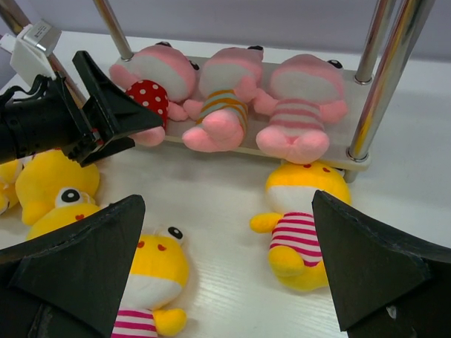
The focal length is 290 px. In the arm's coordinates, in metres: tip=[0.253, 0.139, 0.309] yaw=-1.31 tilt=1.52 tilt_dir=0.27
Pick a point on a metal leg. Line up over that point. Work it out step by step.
Metal leg: at (385, 64)
Where the gripper would land: (263, 310)
Gap right in the image ≈ 0.143 m
Gap up in the image ≈ 0.171 m
Image right, in the arm's axes = (cos(yaw), sin(yaw)) = (cos(-1.31), sin(-1.31)) = (0.258, -0.966)
Image up, in the arm's axes = (-sin(yaw), cos(yaw)) = (0.966, 0.258)
Move = gap right × image right + gap up × image up = 0.143 × (0.258, -0.966) + 0.171 × (0.966, 0.258) = (0.202, -0.094) m
New position = tip + move = (0.253, 0.139) + (0.202, -0.094) = (0.455, 0.045) m
Distance to move = √(0.202² + (-0.094)²) = 0.223 m
Already lined up (within 0.02 m)? 0.223 ≥ 0.02, so no
